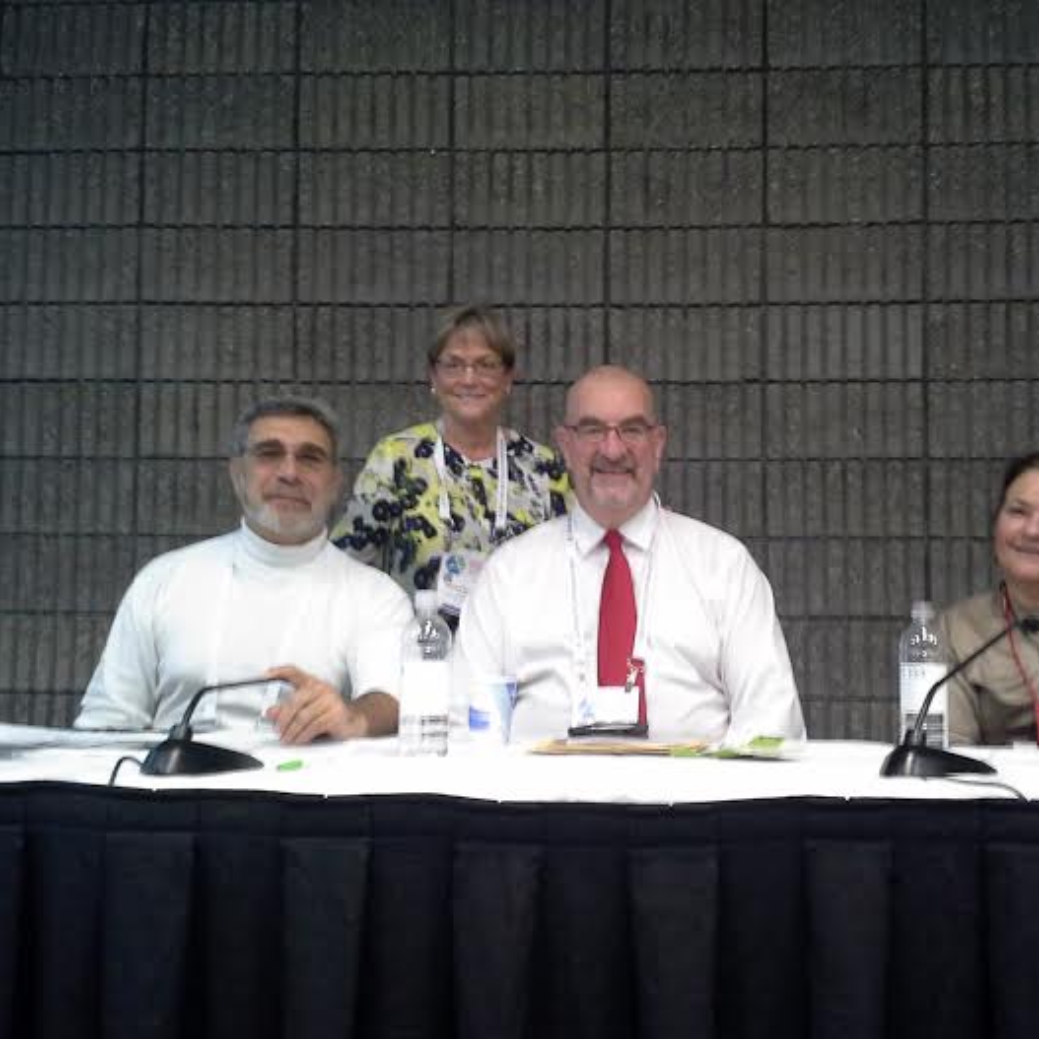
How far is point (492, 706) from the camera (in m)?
2.35
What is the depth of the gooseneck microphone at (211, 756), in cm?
176.7
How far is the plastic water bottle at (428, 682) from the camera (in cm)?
205.1
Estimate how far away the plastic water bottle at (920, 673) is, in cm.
216.6
